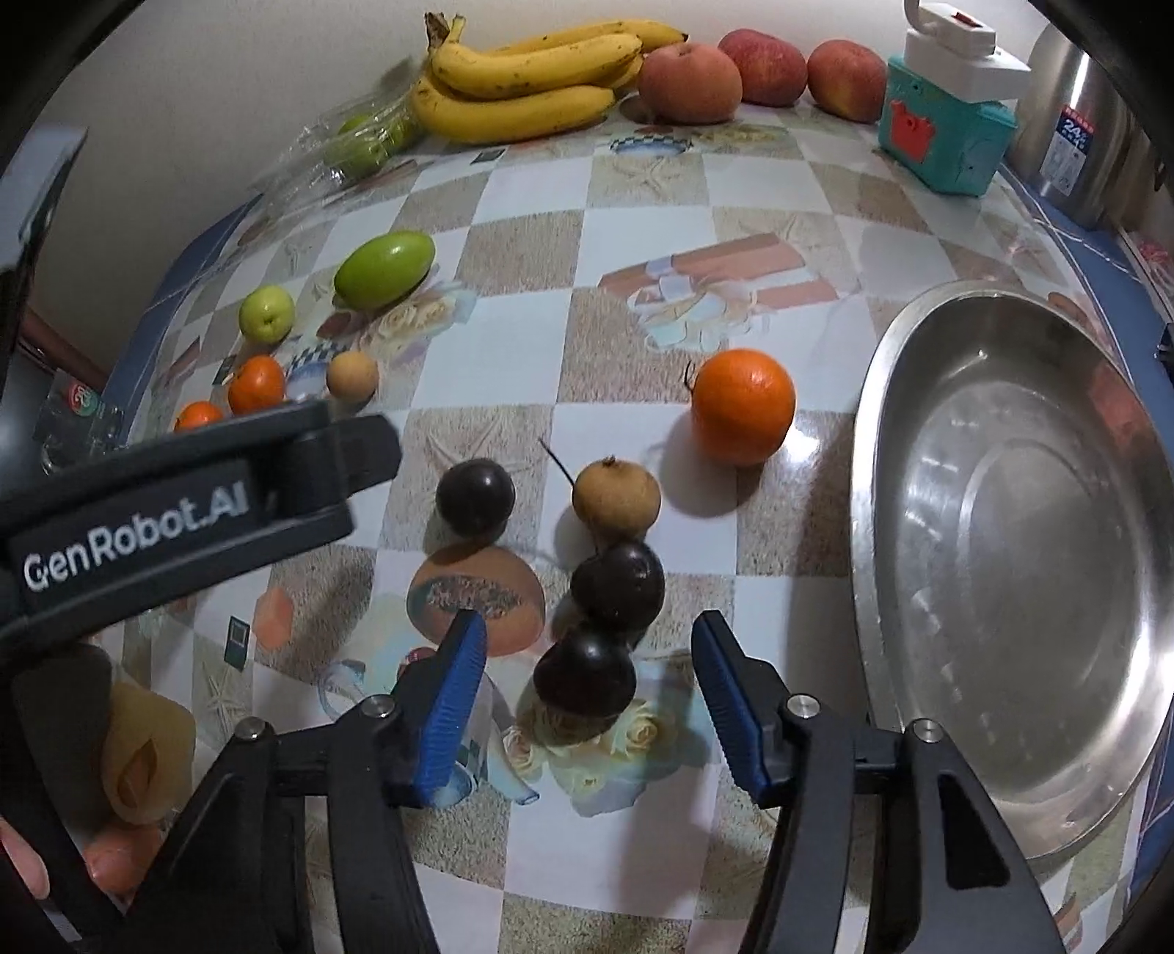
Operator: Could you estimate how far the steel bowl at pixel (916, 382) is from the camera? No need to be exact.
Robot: Around 13 cm
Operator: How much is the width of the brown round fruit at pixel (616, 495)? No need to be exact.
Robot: Around 3 cm
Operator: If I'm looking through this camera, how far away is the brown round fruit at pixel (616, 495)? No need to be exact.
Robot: Around 13 cm
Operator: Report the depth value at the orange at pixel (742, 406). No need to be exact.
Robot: Around 12 cm
